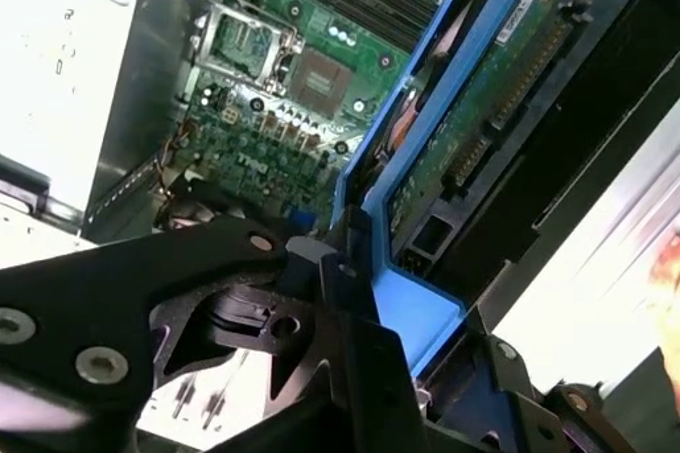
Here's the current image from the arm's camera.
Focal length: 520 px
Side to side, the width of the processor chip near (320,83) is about 4.0 centimetres.
